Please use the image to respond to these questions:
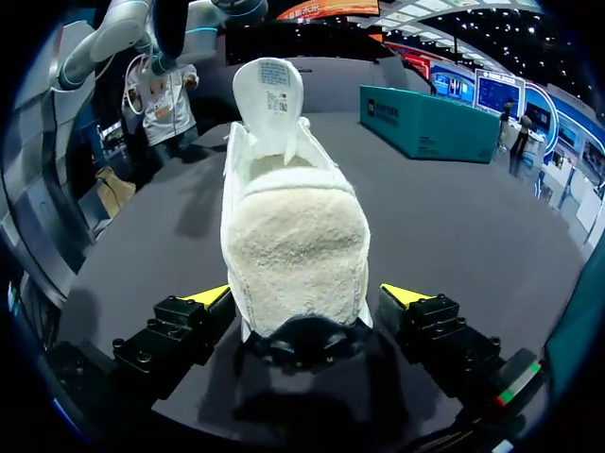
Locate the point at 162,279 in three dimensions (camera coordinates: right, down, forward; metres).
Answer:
(-0.154, 0.066, 0.165)

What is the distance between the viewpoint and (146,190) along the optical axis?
341mm

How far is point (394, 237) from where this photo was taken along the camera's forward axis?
19.9 cm

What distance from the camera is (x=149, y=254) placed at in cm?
19.4

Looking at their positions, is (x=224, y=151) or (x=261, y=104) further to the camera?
(x=224, y=151)

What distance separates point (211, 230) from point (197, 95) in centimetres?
269.8

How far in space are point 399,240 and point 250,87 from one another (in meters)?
0.211

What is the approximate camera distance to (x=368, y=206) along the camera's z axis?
24.4 centimetres

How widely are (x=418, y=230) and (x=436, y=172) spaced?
0.196 metres

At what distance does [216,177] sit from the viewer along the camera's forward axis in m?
0.341

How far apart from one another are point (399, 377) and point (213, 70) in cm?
288.1

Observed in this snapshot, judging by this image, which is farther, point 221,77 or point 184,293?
point 221,77

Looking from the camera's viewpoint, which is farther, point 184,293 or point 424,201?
point 424,201

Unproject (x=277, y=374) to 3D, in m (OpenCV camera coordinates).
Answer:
(-0.020, 0.106, 0.104)

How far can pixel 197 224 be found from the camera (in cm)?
23.6

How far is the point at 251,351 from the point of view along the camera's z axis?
0.117 meters

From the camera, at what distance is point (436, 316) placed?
0.198 ft

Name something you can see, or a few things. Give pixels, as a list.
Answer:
- shoe (295, 237)
